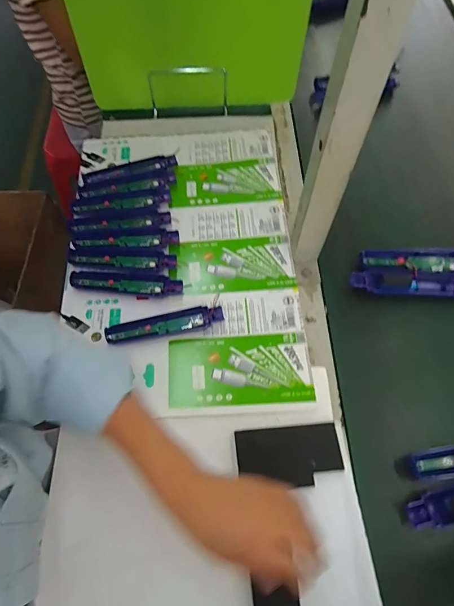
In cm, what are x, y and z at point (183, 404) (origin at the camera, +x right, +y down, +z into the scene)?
(-6.1, 14.0, 48.2)

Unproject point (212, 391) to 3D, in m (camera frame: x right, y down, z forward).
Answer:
(-0.020, 0.124, 0.491)

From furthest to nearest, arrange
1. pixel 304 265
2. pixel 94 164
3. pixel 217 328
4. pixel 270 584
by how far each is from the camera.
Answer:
1. pixel 94 164
2. pixel 304 265
3. pixel 217 328
4. pixel 270 584

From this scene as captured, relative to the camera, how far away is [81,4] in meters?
0.770

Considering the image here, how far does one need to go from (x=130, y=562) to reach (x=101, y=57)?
1.026 metres

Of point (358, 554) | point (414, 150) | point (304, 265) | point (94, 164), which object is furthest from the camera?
point (414, 150)

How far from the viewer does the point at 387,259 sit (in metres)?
0.604

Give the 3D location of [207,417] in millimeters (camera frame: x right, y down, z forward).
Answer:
(-27, 156, 474)

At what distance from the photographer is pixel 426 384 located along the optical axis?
0.821 metres

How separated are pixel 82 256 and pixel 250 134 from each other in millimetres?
404

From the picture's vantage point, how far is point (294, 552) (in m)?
0.319

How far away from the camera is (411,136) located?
83.9 centimetres

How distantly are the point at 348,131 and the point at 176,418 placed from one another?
39.3 cm

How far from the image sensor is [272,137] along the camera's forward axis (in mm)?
739

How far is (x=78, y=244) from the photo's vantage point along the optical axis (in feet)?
1.936

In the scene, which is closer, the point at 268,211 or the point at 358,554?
the point at 358,554

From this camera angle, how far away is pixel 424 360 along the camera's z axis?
2.752 ft

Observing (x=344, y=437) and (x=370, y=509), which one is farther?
(x=370, y=509)

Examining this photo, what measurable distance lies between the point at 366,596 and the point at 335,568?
3.9 cm

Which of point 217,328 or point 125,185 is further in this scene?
point 125,185

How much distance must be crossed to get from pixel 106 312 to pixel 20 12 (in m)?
0.704

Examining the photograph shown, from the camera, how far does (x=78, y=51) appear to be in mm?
862

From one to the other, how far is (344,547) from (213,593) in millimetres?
170
